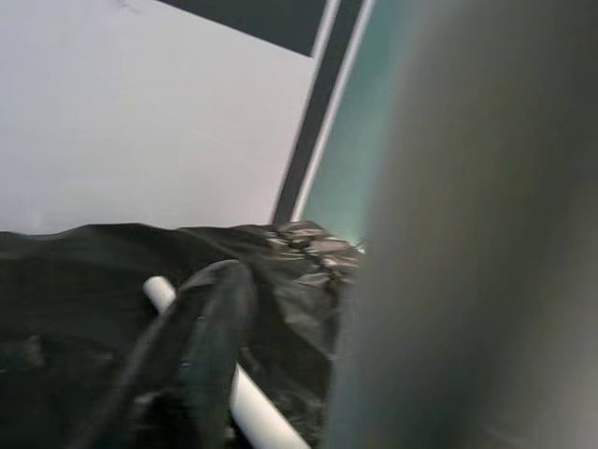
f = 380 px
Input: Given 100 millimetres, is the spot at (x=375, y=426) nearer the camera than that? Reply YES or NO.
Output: YES
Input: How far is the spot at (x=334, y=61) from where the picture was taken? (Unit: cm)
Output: The depth is 60.9 centimetres.
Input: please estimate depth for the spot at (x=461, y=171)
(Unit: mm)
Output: Depth: 125 millimetres.
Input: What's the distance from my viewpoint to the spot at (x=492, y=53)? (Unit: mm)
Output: Maybe 121 millimetres.
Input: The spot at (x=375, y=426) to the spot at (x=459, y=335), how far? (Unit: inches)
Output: Just about 0.9 inches.
